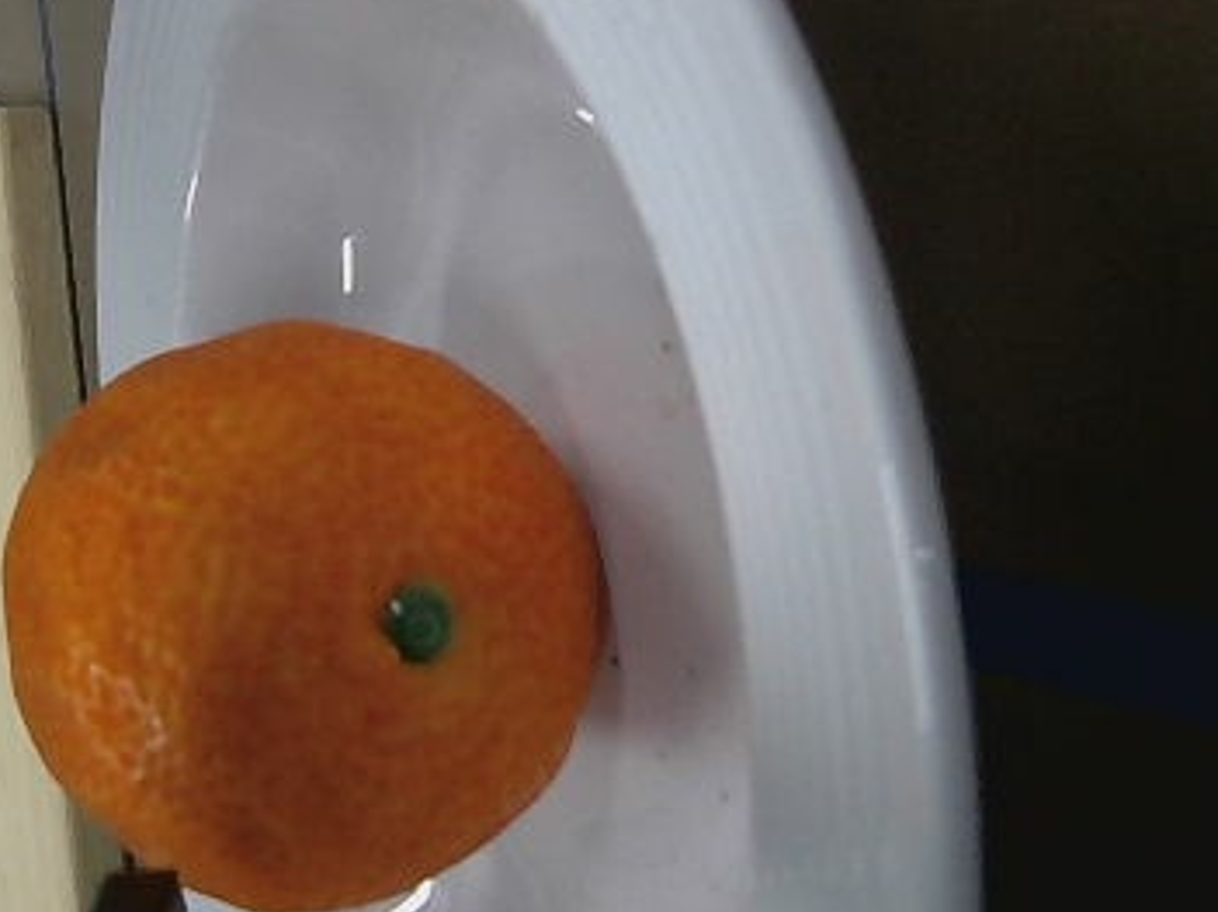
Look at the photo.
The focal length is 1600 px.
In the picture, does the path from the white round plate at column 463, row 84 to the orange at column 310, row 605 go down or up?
down

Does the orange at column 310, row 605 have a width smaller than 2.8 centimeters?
No

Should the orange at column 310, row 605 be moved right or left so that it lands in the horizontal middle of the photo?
right

